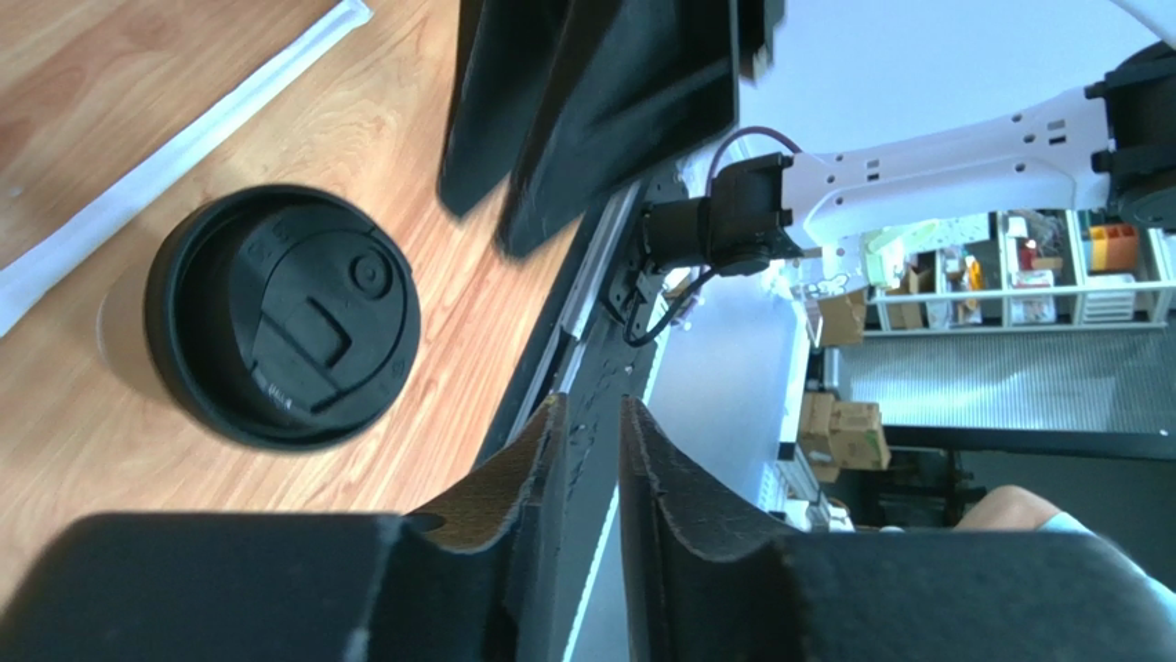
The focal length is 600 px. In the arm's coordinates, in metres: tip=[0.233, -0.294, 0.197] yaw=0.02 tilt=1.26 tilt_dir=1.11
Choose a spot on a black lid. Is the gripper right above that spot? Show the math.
Black lid: at (279, 306)
Where the gripper would land: (375, 407)
Error right in the picture ~ -0.036 m
Error up in the picture ~ 0.029 m
Picture right, in the arm's axes = (cos(yaw), sin(yaw)) = (cos(0.02), sin(0.02)) = (1.000, 0.020)
Picture up, in the arm's axes = (-sin(yaw), cos(yaw)) = (-0.020, 1.000)
Move = error right * picture right + error up * picture up = -0.036 * (1.000, 0.020) + 0.029 * (-0.020, 1.000) = (-0.037, 0.028) m
Goal = tip + move = (0.233, -0.294) + (-0.037, 0.028) = (0.196, -0.266) m
Length of the move = sqrt((-0.037)**2 + 0.028**2) = 0.046 m
Lined up (within 0.02 m)? 0.046 >= 0.02, so no
